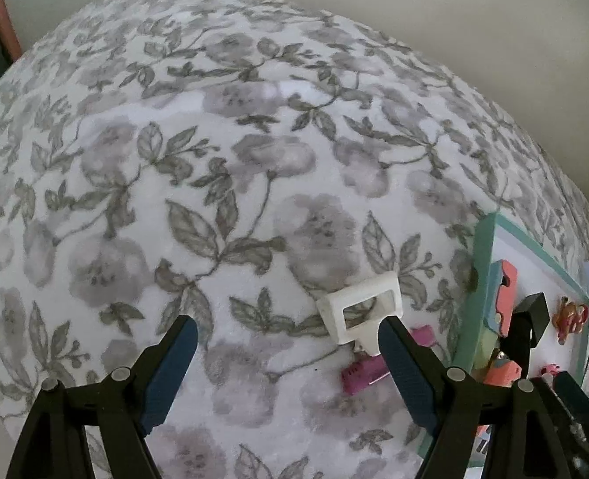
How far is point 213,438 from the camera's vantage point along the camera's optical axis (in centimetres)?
14.3

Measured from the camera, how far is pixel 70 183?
0.591ft

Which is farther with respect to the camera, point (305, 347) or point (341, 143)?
point (341, 143)

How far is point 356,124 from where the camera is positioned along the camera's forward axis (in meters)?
0.244

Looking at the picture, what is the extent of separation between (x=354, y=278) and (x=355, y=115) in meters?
0.162

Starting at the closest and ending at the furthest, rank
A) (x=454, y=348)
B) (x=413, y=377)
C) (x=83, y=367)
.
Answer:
(x=413, y=377), (x=83, y=367), (x=454, y=348)

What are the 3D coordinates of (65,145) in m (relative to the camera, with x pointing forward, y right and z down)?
(0.190, -0.231, -0.099)

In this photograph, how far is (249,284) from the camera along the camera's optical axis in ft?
0.599

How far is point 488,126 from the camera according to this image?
0.980ft

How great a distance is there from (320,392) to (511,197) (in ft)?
1.018

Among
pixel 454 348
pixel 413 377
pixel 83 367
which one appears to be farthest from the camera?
pixel 454 348

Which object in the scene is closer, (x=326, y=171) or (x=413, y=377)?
(x=413, y=377)

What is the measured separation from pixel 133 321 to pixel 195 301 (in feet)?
0.161

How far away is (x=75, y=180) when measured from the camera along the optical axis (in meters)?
0.182

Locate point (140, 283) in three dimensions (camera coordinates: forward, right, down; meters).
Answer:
(0.169, -0.110, 0.031)

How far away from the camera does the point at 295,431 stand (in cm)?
15.4

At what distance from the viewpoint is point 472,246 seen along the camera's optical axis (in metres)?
0.226

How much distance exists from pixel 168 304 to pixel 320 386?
0.120 meters

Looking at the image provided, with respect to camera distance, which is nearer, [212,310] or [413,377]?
[413,377]

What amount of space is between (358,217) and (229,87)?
0.167 metres

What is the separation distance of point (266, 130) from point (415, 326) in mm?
206

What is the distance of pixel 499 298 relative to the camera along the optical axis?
189 millimetres

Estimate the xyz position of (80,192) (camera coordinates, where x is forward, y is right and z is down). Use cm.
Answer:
(17.9, -18.6, -4.3)
